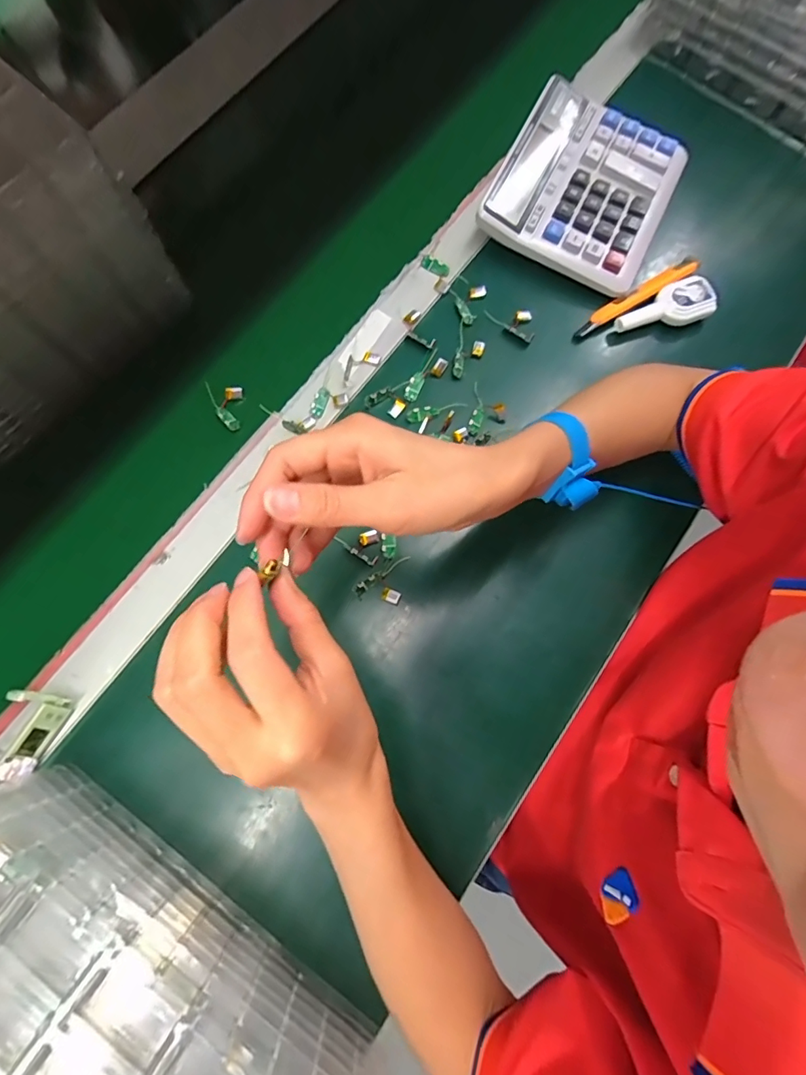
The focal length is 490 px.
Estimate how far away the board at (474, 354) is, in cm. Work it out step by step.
Endpoints: (484, 342), (451, 376)
True span ≈ 4.3 cm
Apparent span = √((484 - 451)² + (376 - 342)²) = 47 px
Depth = focal length · true span / apparent span = 490 · 4.3 / 47 = 44.8 cm
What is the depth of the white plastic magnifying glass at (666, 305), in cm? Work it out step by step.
Endpoints: (613, 331), (714, 291)
True span ≈ 10.1 cm
Apparent span = √((714 - 613)² + (331 - 291)²) = 109 px
Depth = focal length · true span / apparent span = 490 · 10.1 / 109 = 45.4 cm
